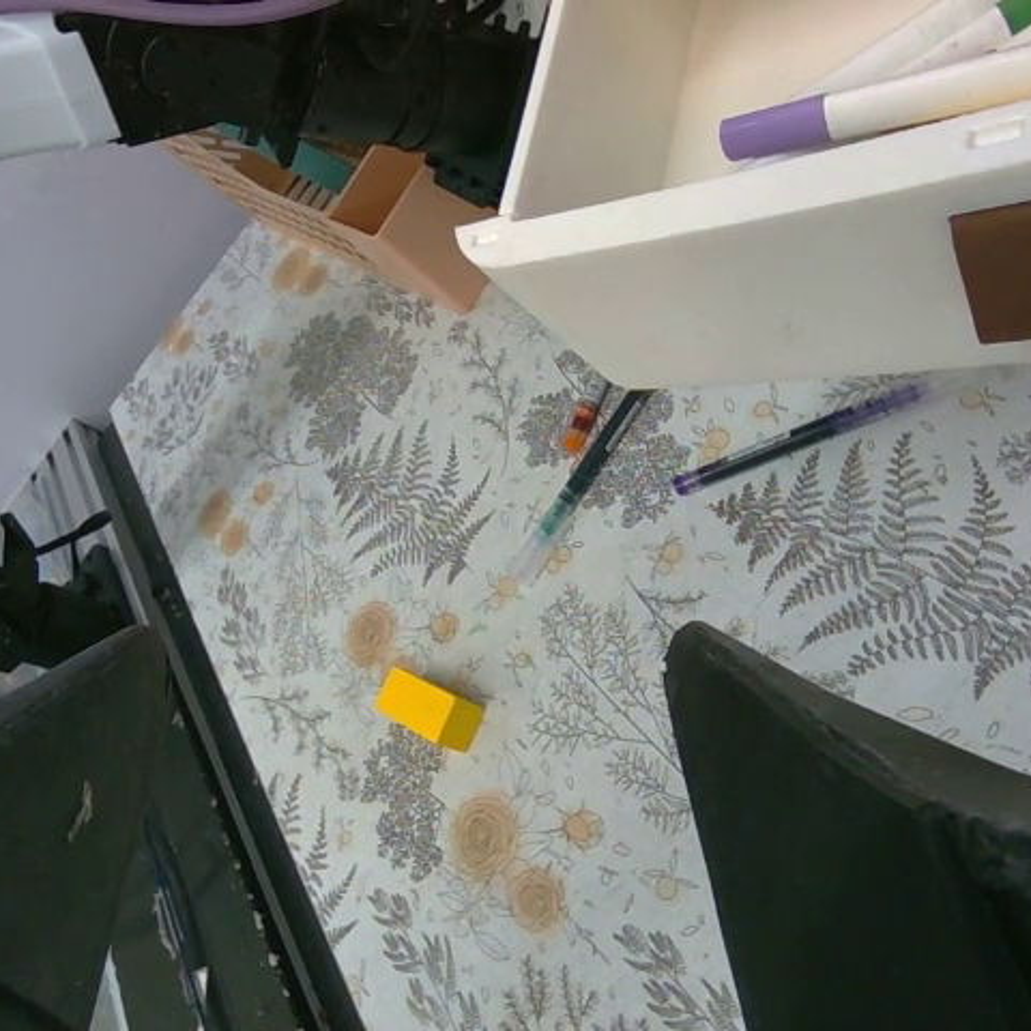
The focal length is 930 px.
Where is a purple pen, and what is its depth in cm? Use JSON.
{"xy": [864, 413], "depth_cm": 39.9}
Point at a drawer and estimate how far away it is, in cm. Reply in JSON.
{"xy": [705, 269], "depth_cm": 21.6}
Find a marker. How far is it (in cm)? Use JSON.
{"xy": [1023, 74], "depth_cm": 21.5}
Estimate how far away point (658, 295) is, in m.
0.231
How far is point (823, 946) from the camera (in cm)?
9.1
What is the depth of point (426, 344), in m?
0.619
